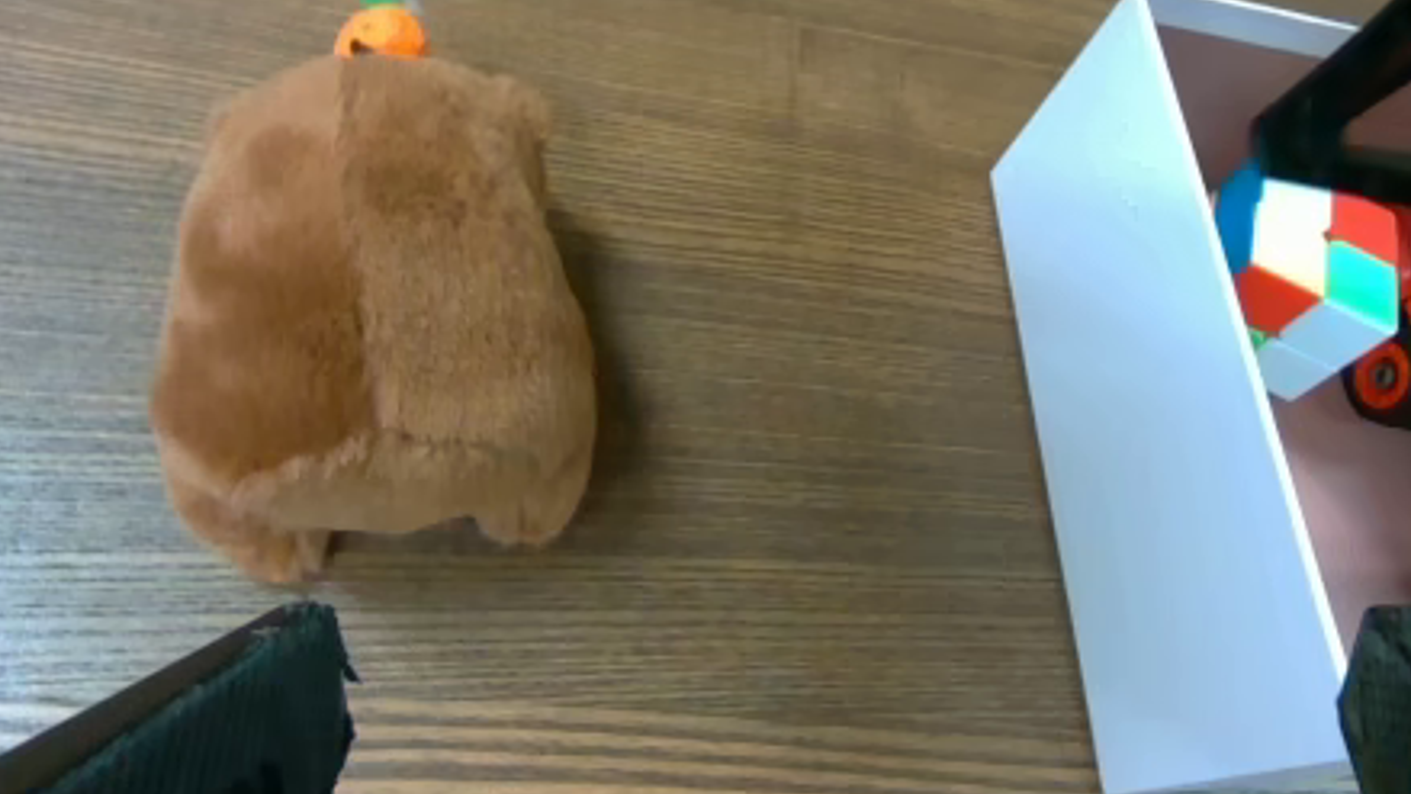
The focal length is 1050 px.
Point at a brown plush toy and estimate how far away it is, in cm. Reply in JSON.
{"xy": [374, 377], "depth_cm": 17.7}
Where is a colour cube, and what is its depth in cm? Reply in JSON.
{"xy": [1309, 239], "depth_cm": 30.4}
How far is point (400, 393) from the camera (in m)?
0.18
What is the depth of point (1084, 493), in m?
0.27
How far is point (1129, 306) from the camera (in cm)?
25.5
